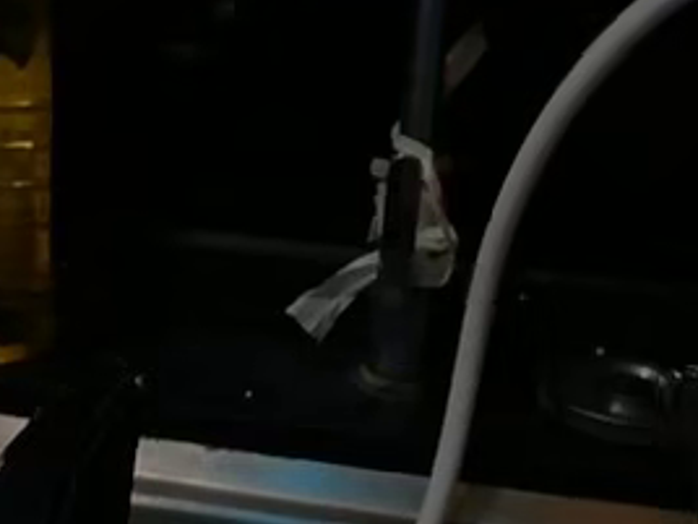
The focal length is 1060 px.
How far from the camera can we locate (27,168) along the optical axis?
18.30 inches

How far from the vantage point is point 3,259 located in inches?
18.74

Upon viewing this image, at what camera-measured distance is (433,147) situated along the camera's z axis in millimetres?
437

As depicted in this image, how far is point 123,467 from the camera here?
9.4 cm

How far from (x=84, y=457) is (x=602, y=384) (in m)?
0.402

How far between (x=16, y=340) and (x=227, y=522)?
139mm

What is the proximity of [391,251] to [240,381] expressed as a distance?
4.45 inches

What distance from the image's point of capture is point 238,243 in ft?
1.699

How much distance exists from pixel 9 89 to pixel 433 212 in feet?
0.660

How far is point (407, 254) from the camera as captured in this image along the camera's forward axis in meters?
0.403

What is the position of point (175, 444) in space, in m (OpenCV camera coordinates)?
(-0.073, 0.076, 0.437)

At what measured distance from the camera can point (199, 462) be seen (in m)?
0.431

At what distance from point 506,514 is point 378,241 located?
120 mm

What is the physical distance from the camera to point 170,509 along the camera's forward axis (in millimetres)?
424

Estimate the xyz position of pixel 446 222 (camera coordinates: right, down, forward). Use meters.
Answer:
(0.038, -0.016, 0.416)

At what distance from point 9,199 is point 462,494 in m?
0.239

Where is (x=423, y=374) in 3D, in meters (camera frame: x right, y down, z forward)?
(0.032, 0.048, 0.458)

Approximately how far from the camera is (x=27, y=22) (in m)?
0.453
